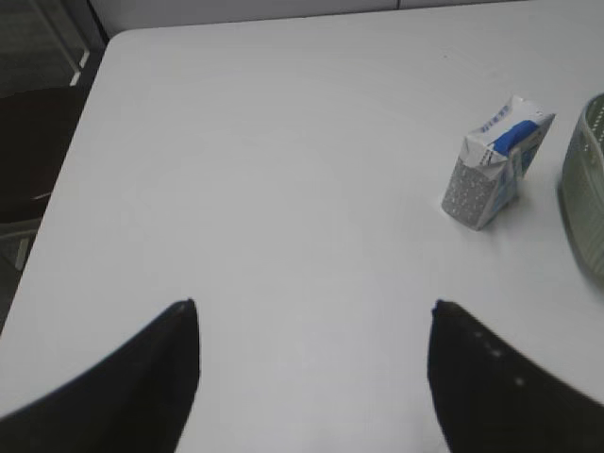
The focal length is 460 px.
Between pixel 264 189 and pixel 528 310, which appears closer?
pixel 528 310

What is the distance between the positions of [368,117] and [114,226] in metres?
0.275

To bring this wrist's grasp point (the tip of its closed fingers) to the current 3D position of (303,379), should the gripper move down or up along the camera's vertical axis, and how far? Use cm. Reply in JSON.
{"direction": "down", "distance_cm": 9.2}

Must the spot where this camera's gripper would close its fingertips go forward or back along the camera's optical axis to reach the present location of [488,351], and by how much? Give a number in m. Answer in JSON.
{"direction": "back", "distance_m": 0.029}

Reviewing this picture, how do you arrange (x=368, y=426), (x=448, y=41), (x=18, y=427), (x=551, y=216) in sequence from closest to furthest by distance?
(x=18, y=427), (x=368, y=426), (x=551, y=216), (x=448, y=41)

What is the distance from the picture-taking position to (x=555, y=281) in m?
0.379

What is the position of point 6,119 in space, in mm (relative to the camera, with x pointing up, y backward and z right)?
(161, -799, -510)

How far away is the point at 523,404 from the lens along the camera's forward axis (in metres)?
0.074

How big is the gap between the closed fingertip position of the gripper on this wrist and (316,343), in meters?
0.252

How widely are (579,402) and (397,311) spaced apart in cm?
30.4

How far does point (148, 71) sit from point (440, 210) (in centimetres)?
36.7

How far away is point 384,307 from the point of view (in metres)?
0.376

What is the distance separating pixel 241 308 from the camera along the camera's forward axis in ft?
1.252

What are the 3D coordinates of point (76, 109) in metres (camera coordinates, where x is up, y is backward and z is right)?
(0.176, -0.794, -0.387)

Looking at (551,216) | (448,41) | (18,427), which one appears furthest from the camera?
(448,41)

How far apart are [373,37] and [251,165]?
233 mm

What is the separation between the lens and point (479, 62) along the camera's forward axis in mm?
526

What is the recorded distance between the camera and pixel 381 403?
337 millimetres

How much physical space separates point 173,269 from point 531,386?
14.15 inches

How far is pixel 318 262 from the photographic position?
1.313ft

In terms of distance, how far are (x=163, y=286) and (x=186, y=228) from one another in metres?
0.058

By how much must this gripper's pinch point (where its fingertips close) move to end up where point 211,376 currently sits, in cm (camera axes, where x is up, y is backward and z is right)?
(-9.1, -23.3, -7.3)

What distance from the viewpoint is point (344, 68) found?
1.747ft

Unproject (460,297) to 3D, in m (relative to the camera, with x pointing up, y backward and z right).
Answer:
(-0.068, -0.376, 0.126)

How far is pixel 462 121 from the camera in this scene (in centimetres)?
48.0

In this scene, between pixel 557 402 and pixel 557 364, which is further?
pixel 557 364
